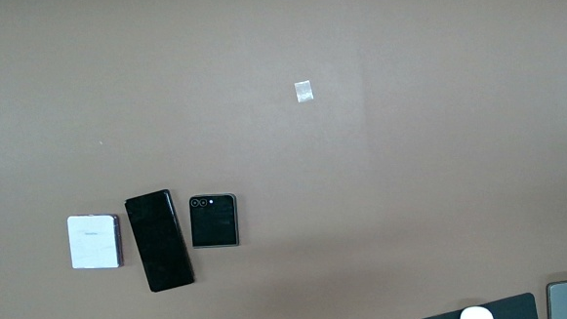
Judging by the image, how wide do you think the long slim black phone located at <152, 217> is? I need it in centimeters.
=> 7.2 cm
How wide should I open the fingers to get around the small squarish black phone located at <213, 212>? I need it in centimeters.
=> 7.3 cm
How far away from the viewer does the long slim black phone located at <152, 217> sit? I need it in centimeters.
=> 60.0 cm
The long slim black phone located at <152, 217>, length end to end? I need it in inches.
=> 6.2 in
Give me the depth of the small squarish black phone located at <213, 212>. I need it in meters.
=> 0.605 m
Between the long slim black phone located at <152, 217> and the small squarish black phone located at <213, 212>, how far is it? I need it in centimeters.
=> 9.6 cm
